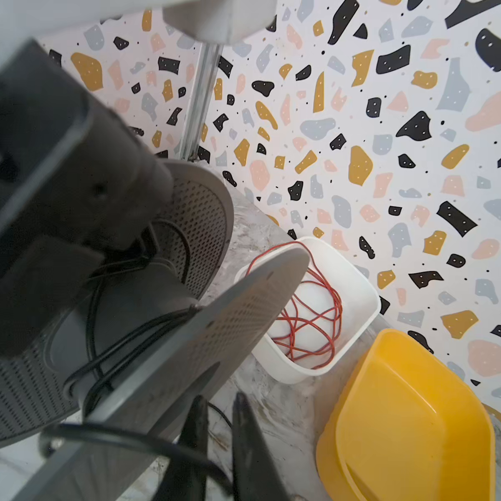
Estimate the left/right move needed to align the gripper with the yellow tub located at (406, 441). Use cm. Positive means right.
25.1

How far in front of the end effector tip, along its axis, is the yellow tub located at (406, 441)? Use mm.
163

